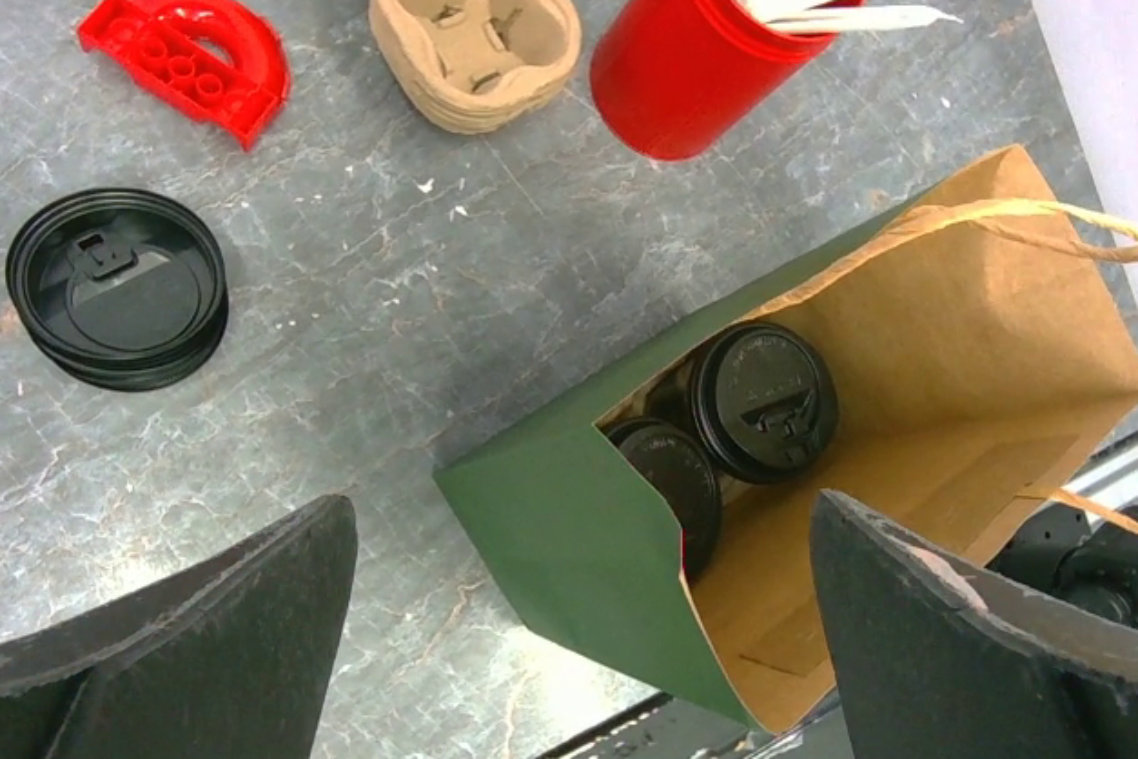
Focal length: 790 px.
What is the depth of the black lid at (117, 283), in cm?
39.1
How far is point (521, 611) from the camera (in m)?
0.450
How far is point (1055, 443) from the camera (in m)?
0.300
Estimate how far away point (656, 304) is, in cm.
53.5
